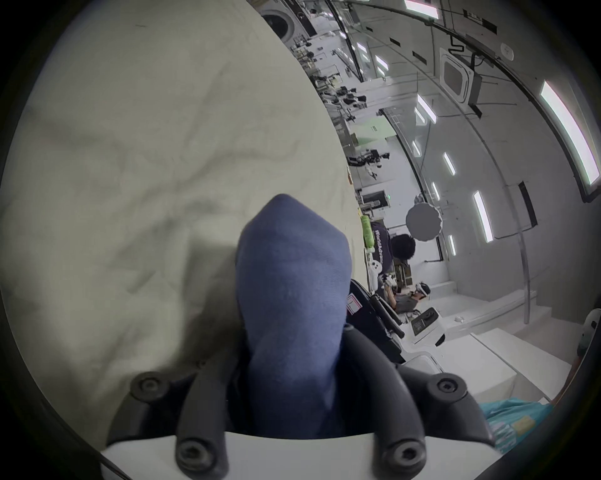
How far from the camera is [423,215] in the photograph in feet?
10.362

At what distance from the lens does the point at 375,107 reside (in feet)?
17.911

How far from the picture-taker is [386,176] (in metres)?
4.515

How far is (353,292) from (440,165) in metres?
9.866

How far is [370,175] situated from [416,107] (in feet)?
21.879

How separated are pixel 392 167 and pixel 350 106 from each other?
84.25 inches

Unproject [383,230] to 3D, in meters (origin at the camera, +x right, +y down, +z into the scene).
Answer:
(0.616, -0.074, 1.240)

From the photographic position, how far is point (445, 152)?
5.601 m

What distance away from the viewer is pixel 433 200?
23.839ft

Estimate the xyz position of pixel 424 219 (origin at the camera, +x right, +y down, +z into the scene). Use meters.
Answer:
(2.595, -0.446, 3.150)

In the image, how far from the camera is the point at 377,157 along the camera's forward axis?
3893 mm

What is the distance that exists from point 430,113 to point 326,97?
319.4cm

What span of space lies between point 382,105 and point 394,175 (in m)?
3.673

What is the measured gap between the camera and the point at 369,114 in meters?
5.823

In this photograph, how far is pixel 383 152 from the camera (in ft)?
14.702

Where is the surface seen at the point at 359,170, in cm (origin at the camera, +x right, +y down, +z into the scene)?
(171.0, -205.5, 480.2)

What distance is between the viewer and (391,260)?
126.5 cm
